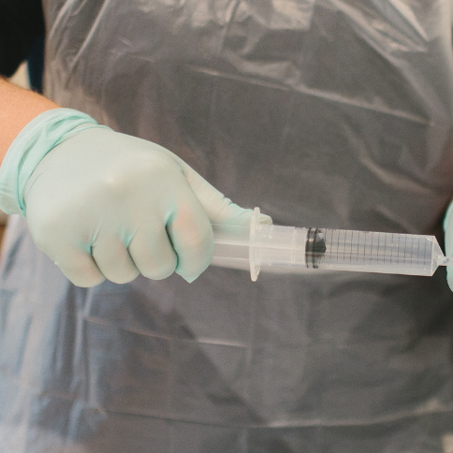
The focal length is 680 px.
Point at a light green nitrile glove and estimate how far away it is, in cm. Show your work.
Location: (110, 201)
Edge pixels: (5, 161), (270, 222)
Apparent span = √((270 - 5)² + (222 - 161)²) = 272 px
Actual span ≈ 18.5 cm
Depth = focal length × actual span / apparent span = 680 × 18.5 / 272 = 46.2 cm
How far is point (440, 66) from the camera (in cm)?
57.1
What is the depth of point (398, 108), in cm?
57.0
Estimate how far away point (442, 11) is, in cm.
56.6
